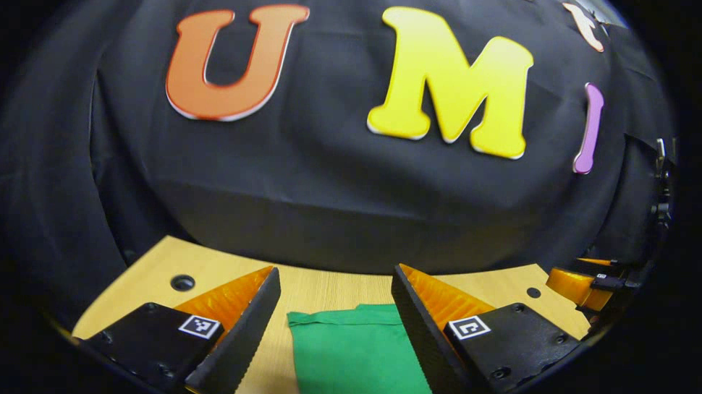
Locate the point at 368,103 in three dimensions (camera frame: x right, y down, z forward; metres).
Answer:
(0.030, -0.178, 0.358)

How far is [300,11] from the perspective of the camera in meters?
0.280

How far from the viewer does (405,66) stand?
12.99 inches

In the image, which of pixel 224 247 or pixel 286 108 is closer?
pixel 286 108

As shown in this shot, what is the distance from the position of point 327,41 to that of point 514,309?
445 millimetres

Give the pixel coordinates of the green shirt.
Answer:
[355, 358]

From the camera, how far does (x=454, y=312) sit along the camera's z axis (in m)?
0.085

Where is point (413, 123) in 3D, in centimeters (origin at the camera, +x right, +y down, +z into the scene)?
(10.9, -14.1, 36.9)

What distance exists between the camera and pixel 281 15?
0.281m

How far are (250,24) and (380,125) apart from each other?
338 millimetres

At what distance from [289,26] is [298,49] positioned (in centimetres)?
6.2

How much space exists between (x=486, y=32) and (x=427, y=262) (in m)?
0.586

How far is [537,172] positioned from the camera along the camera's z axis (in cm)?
39.3

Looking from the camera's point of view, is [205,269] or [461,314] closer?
[461,314]

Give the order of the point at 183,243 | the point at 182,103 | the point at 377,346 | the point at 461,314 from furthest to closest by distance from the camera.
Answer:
1. the point at 183,243
2. the point at 182,103
3. the point at 377,346
4. the point at 461,314

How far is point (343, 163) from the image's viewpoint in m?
0.395

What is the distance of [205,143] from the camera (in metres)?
0.368

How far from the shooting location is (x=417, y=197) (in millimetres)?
420
